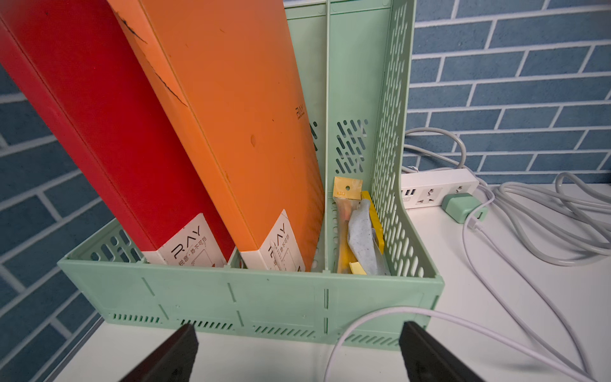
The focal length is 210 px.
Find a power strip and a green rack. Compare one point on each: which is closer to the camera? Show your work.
Power strip: pixel (425, 187), depth ≈ 34.1 cm
Green rack: pixel (236, 300), depth ≈ 18.5 cm
Compare the depths: 18.5 < 34.1
Closer: green rack
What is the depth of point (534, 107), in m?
0.386
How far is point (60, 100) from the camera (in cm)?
13.0
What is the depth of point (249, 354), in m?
0.201
